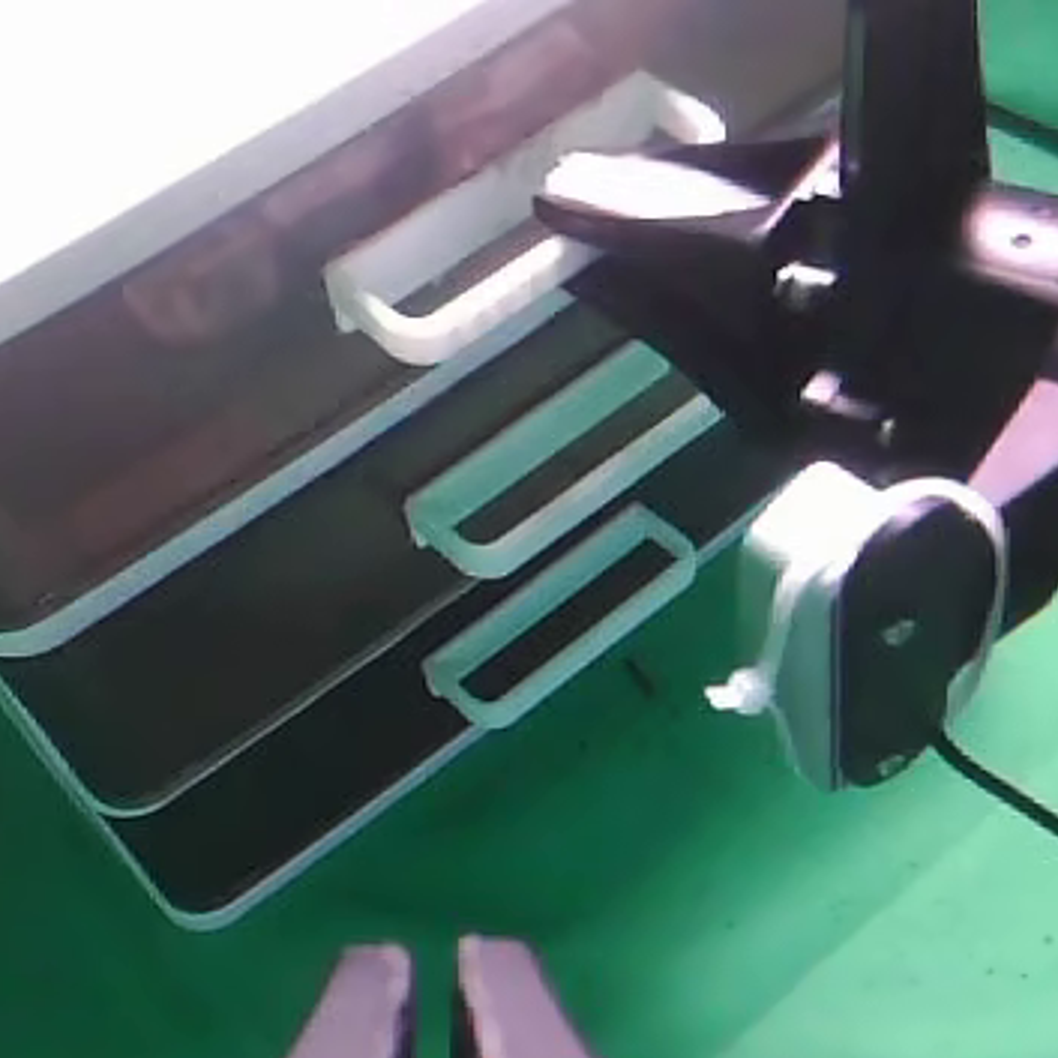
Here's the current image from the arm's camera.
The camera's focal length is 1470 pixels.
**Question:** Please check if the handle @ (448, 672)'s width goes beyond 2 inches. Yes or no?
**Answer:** No

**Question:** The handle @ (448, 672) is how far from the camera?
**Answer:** 20.1 inches

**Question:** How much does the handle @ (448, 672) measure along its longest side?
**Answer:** 4.1 inches

